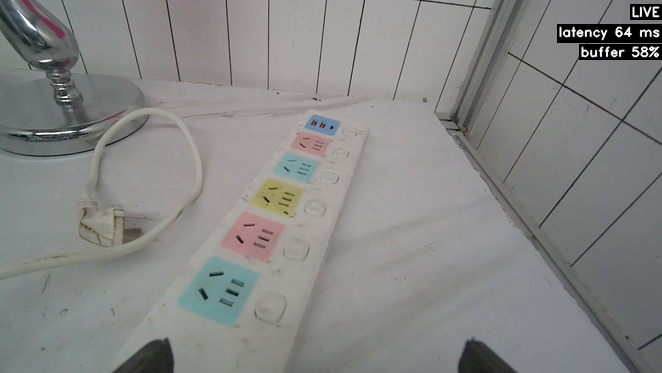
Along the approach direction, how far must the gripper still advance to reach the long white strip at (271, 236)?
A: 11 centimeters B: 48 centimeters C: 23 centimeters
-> A
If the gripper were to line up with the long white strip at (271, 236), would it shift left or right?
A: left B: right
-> A
